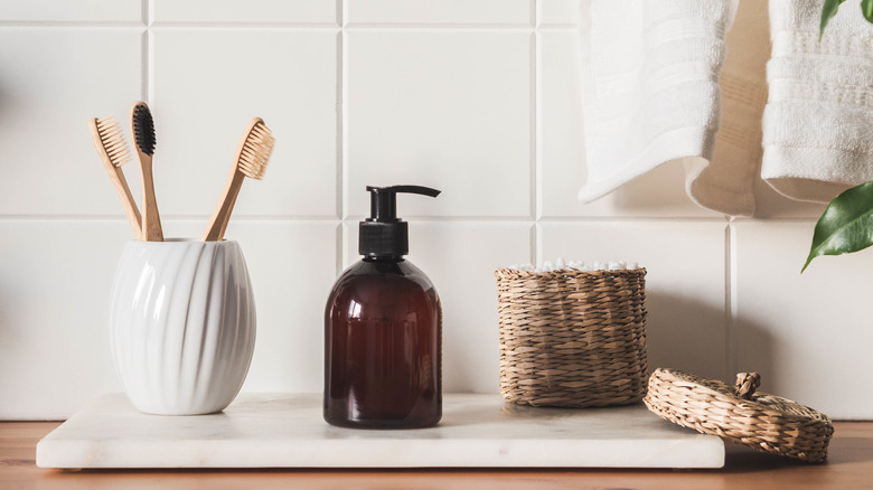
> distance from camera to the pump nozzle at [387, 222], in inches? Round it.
31 inches, roughly.
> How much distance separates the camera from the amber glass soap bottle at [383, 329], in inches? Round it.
Around 31 inches.
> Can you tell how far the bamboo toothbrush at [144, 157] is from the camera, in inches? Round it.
33 inches.
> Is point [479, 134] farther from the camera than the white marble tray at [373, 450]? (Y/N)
Y
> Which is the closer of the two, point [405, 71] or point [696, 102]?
Point [696, 102] sits closer.
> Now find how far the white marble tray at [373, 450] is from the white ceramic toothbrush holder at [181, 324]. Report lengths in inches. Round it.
They're about 6 inches apart.
